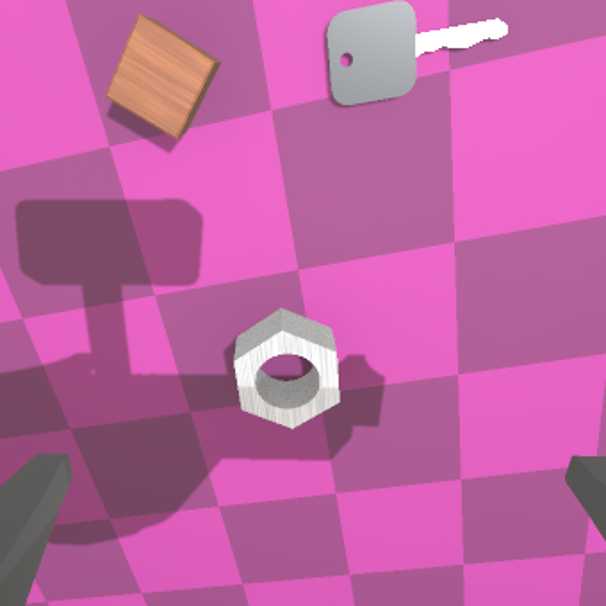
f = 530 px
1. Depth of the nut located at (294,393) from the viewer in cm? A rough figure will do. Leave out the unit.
22
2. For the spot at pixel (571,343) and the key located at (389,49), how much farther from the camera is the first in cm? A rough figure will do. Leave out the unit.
5
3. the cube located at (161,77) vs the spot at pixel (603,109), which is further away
spot at pixel (603,109)
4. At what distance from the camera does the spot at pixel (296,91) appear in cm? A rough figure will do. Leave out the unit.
18
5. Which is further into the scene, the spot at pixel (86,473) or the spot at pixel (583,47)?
spot at pixel (86,473)
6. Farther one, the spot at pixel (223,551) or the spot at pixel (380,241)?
spot at pixel (223,551)
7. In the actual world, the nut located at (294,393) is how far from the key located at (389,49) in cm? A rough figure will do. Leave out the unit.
13
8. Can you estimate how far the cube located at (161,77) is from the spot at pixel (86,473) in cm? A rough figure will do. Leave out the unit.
18
